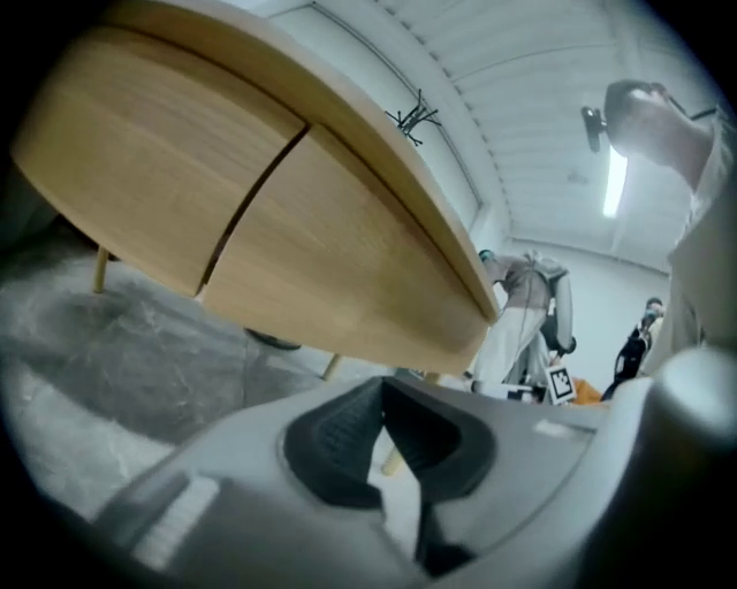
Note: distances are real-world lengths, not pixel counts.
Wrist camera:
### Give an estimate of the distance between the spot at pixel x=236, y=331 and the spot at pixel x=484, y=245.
291.6 centimeters.

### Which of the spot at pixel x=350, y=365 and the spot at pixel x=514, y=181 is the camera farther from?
The spot at pixel x=514, y=181.

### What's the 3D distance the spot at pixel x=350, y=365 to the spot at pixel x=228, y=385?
61.4 centimeters.

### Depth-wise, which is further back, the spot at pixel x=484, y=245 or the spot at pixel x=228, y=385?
The spot at pixel x=484, y=245.

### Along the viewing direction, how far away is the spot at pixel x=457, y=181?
198.5 centimeters.

